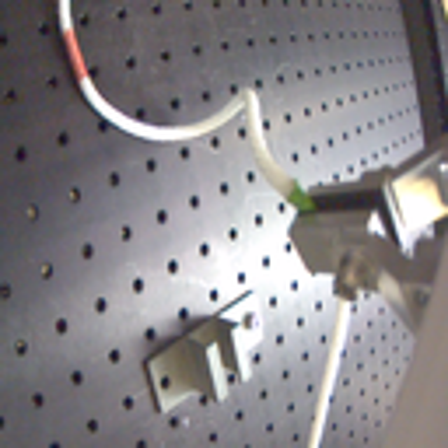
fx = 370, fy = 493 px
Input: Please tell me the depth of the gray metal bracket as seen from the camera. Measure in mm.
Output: 225 mm.
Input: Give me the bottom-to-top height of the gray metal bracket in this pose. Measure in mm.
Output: 30 mm.
